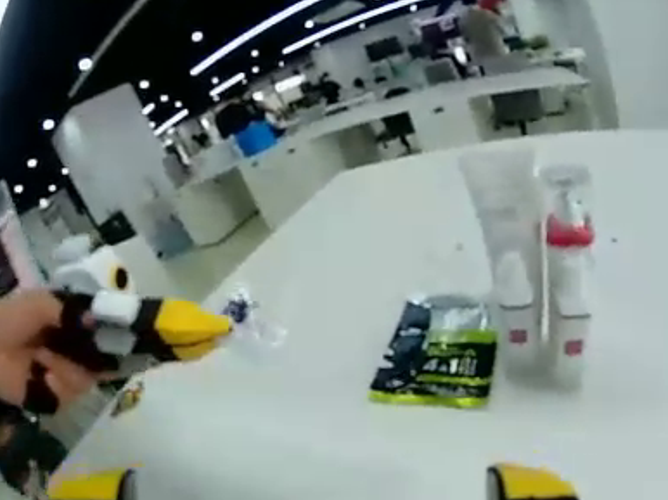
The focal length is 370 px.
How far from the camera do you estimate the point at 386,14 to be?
4593mm

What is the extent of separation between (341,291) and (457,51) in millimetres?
4624

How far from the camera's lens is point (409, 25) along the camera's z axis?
4581 mm

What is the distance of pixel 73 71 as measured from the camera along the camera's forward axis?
293.8 centimetres

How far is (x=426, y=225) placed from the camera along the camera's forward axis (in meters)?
0.59

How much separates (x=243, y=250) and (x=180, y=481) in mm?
2939

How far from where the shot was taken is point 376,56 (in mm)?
4866

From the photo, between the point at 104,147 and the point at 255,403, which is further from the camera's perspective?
the point at 104,147

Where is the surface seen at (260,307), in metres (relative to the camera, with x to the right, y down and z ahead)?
(-0.118, 0.091, 0.570)

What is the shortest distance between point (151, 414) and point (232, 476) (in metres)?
0.21

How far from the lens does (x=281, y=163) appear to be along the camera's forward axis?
9.068 ft

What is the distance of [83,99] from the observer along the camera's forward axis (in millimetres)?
3655

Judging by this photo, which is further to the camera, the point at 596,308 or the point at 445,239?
the point at 445,239

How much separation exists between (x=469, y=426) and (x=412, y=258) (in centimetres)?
29.4

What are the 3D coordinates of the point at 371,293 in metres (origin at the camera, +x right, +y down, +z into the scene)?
(0.050, 0.057, 0.481)

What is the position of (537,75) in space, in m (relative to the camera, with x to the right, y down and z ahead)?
(1.523, -1.385, 2.202)

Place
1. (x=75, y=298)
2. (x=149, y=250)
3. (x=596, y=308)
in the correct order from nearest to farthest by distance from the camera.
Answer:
(x=75, y=298), (x=596, y=308), (x=149, y=250)

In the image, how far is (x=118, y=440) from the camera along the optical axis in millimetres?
389

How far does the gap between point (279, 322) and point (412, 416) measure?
270mm

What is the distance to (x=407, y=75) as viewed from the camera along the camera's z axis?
4692 millimetres

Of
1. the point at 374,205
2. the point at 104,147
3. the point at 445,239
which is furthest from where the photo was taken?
the point at 104,147

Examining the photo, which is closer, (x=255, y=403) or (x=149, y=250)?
(x=255, y=403)

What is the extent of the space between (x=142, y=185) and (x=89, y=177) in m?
0.75
